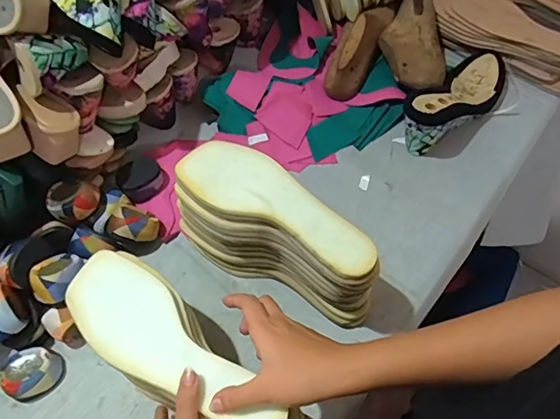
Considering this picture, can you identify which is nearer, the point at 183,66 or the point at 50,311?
the point at 50,311

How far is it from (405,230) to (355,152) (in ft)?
0.467

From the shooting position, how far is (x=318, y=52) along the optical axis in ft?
2.446

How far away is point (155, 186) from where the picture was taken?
65.2 centimetres

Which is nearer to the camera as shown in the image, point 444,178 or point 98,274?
point 98,274

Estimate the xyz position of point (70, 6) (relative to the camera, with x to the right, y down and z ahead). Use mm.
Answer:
(-230, -224, 514)

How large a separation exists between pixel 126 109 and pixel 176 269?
221mm

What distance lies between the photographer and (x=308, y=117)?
2.327 feet

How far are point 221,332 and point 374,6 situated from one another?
571 mm

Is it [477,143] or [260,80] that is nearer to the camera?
[477,143]

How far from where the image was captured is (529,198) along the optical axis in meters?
1.070

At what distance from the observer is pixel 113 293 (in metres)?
0.435

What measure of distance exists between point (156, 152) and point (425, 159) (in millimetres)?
394

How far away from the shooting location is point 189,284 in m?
0.593

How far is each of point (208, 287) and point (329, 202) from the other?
199 mm

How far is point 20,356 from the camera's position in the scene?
52.7 centimetres

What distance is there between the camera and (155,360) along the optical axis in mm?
407

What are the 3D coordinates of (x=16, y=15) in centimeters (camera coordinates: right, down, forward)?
(-26.3, -19.4, 46.7)

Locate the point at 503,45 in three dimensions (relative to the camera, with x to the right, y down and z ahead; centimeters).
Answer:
(34.2, -25.2, 71.6)

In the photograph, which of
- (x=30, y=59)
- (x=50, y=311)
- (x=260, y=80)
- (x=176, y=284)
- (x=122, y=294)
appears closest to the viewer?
(x=122, y=294)

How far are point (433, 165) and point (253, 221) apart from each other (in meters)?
0.313

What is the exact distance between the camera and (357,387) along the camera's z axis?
34.8 cm

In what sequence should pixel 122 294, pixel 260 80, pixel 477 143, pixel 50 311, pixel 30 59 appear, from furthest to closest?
pixel 260 80 > pixel 477 143 > pixel 50 311 > pixel 30 59 > pixel 122 294
